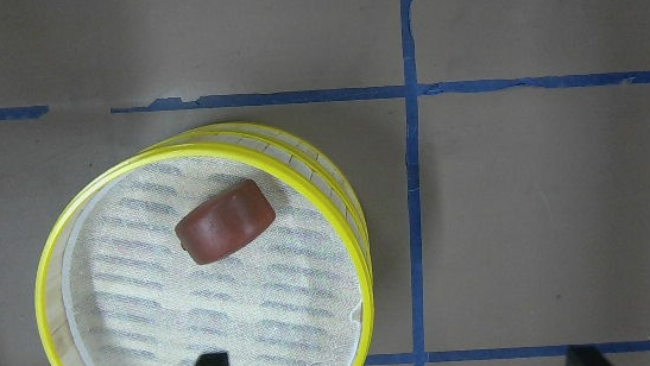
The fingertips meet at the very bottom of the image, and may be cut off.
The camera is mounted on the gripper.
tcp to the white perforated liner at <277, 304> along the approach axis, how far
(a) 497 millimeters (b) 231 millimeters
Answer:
(b)
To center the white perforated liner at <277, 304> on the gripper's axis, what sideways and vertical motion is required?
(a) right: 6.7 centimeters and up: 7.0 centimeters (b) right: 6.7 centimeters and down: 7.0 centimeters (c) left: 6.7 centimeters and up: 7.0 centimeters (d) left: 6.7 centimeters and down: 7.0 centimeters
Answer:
(d)
